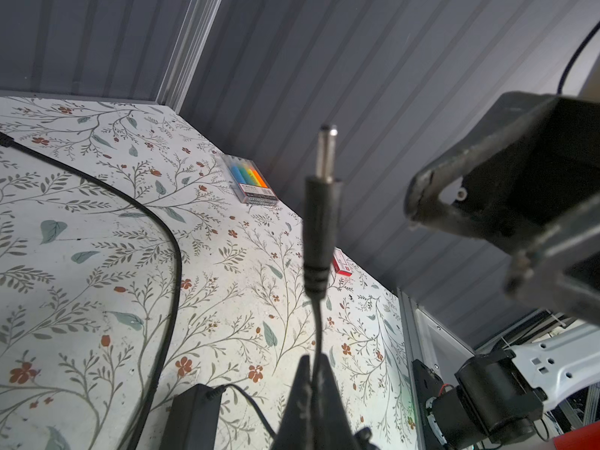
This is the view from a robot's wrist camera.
<question>Find how much deeper the spot at pixel (245, 113) is than the spot at pixel (264, 291) in this image. (Unit: metres) Answer in JSON.</question>
<answer>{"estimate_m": 0.237}</answer>
<question>Camera-to-spot at pixel (95, 195) range? (Unit: metres) Answer in JSON.</question>
<answer>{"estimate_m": 0.324}</answer>
<question>Quick one: depth of the spot at pixel (327, 86)? (Unit: metres) Answer in JSON.</question>
<answer>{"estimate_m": 0.542}</answer>
<question>Give me the range from the camera to the spot at pixel (156, 48). (Unit: metres) Answer in JSON.</question>
<answer>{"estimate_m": 0.537}</answer>
<question>what is distance of the spot at pixel (460, 297) to the camera
(Unit: metres) Answer in JSON.</question>
<answer>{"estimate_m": 0.621}</answer>
<question>How far away does the spot at pixel (426, 267) sit from the point where this was shot? (Unit: metres) Answer in JSON.</question>
<answer>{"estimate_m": 0.617}</answer>
